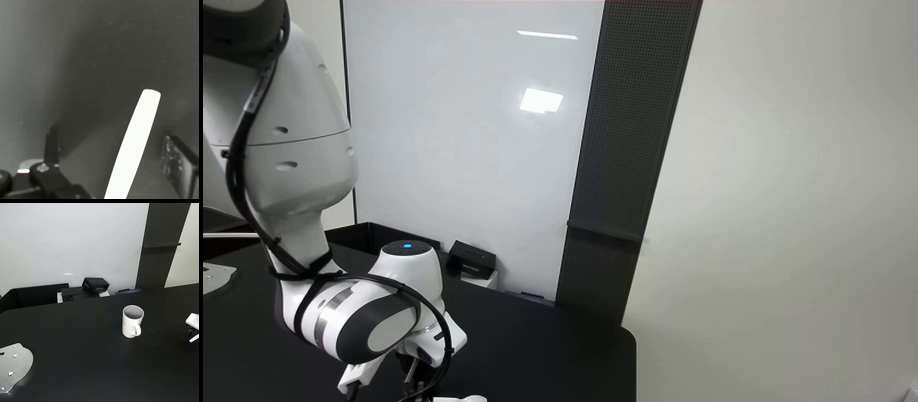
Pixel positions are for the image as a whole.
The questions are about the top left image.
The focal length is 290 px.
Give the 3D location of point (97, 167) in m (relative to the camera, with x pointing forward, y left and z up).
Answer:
(0.180, 0.001, -0.042)

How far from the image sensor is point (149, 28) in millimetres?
153

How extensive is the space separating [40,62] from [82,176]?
76mm

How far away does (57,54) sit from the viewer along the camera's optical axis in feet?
0.50

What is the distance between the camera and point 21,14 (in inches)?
5.60

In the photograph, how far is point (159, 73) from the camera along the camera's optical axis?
162 millimetres

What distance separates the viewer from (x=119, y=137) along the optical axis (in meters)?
0.17

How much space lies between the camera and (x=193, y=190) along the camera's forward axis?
0.449 feet

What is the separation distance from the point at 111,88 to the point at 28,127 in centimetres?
5.2

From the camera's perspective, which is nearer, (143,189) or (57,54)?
(57,54)

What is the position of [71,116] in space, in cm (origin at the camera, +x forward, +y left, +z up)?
(16.5, 1.6, -1.0)

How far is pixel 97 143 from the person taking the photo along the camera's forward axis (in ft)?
0.57

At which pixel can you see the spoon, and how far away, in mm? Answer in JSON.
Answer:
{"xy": [132, 153], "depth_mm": 177}

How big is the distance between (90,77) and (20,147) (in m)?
0.06

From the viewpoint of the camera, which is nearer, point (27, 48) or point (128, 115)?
point (27, 48)

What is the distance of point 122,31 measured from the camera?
152 millimetres

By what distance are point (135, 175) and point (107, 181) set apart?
0.059 ft

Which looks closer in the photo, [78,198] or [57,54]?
[78,198]
